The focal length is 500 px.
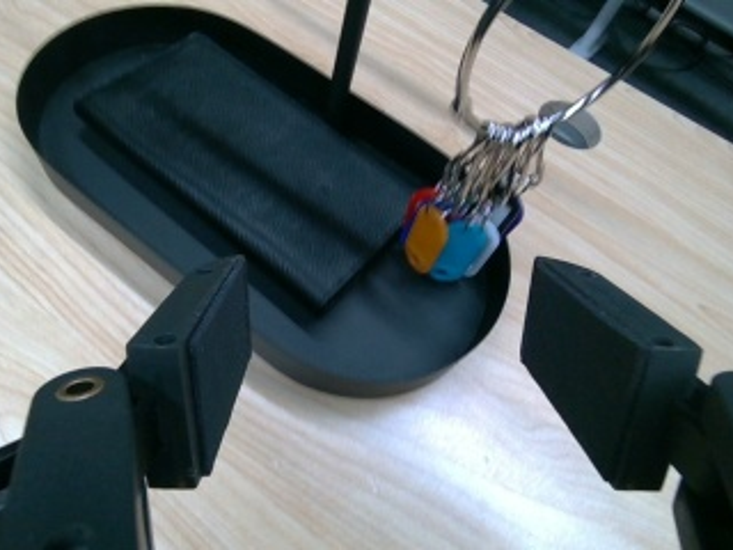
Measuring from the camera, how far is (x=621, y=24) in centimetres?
158.1

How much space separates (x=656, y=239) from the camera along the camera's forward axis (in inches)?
13.41

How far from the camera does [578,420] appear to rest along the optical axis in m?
0.087

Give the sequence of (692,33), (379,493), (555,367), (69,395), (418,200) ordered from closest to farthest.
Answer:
(69,395)
(555,367)
(379,493)
(418,200)
(692,33)

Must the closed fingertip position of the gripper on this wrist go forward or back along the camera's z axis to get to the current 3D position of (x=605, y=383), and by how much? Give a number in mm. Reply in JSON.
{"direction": "back", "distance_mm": 33}

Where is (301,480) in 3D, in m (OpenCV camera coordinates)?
(-0.029, 0.092, 0.222)

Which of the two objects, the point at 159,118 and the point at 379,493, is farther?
the point at 159,118

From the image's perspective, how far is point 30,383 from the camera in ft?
0.713

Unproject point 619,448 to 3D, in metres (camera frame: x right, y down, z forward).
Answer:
(0.038, 0.026, 0.077)

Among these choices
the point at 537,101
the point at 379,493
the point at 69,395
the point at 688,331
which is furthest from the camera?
the point at 537,101

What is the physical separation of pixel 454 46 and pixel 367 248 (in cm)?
22.7

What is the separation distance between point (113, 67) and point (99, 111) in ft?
0.206

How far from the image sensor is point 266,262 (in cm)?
25.1

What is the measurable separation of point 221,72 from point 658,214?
30.7 cm

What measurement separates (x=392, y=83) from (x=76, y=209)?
22.8 cm

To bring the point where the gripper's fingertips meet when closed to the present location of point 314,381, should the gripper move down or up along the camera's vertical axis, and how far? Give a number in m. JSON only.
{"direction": "down", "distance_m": 0.044}

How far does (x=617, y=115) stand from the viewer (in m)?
0.397

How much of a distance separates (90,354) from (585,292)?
0.728ft

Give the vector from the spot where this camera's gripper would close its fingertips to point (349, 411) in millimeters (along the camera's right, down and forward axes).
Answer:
(-13, 60, 129)

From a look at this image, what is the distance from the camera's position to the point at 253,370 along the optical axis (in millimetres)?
242

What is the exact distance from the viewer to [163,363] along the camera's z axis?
0.069 meters

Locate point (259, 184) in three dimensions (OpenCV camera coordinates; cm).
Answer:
(-5.8, -4.9, 26.7)

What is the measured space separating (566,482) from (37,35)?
16.24 inches

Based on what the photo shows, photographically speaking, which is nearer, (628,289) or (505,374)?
(505,374)

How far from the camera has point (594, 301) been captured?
8.6 centimetres

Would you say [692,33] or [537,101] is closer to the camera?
[537,101]

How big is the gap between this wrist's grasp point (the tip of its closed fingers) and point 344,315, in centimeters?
15.3
